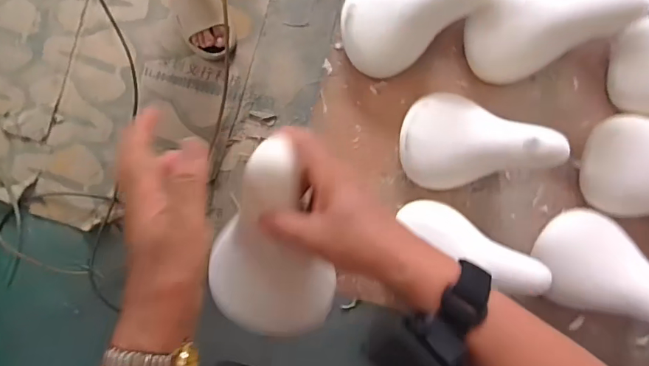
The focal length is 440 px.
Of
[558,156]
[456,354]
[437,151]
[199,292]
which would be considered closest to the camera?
[456,354]

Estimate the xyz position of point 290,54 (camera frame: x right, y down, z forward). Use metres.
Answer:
(-0.083, -0.317, 1.084)

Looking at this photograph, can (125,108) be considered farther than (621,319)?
Yes

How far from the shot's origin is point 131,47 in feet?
3.614

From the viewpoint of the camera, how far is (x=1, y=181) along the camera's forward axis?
1.162m

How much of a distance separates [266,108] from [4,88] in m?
0.701

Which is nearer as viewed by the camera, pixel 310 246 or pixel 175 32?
pixel 310 246

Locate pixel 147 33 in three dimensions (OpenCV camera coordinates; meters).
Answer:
(-0.443, -0.373, 1.098)

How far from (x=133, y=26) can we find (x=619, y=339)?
1.160 m

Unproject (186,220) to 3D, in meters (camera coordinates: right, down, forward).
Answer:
(-0.086, 0.023, 0.274)

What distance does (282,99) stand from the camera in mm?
1085

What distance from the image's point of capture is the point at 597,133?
1.818 ft

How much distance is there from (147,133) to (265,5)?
43.6cm

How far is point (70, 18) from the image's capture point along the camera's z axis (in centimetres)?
113.3

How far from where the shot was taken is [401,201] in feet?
1.976

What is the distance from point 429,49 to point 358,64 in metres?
0.102

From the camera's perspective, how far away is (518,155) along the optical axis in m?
0.489

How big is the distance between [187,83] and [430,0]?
0.762m

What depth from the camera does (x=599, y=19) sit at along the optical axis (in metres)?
0.484

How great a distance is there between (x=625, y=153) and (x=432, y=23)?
0.911ft

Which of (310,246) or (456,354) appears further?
(310,246)

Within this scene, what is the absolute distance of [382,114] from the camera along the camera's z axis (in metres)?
0.598

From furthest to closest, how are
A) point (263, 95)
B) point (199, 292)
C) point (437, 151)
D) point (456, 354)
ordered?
point (263, 95)
point (437, 151)
point (199, 292)
point (456, 354)
